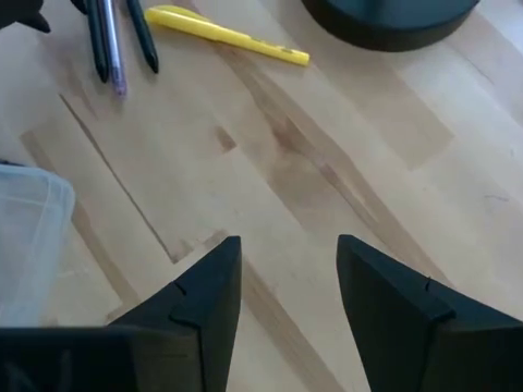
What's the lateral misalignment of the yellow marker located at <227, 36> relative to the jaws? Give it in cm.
My estimate is 3.9 cm left.
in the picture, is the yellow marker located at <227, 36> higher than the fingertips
Yes.
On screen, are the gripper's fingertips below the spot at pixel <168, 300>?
No.
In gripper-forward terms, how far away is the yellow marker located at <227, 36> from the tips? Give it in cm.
Still 21.1 cm.
